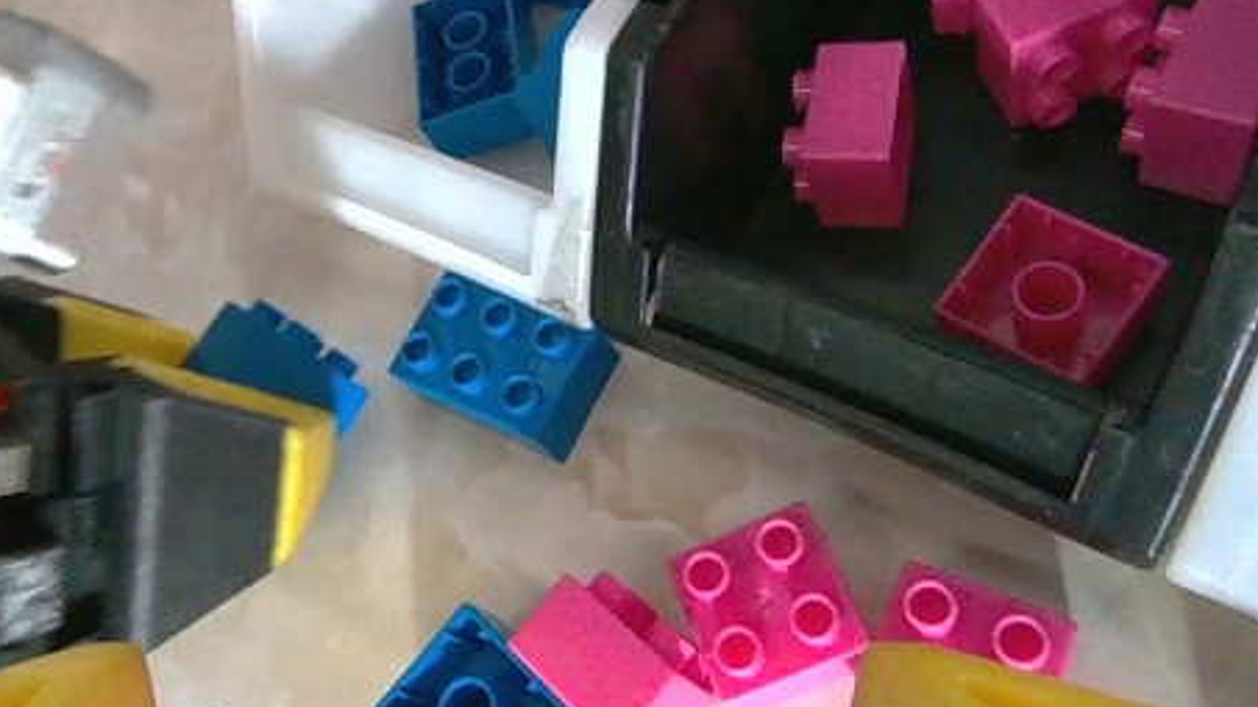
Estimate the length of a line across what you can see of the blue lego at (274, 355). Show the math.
Actual span: about 4.3 cm
Endpoints: (209, 328), (365, 394)
Span in the image = sqrt((365 - 209)^2 + (394 - 328)^2) = 169 px
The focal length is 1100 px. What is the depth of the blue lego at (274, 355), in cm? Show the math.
Distance = focal length * actual span / span in the image = 1100 * 4.3 / 169 = 28.0 cm
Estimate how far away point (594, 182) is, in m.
0.234
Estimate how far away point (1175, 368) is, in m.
0.170
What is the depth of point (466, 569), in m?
0.268
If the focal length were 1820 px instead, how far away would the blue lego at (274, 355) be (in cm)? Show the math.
Distance = focal length * actual span / span in the image = 1820 * 4.3 / 169 = 46.3 cm
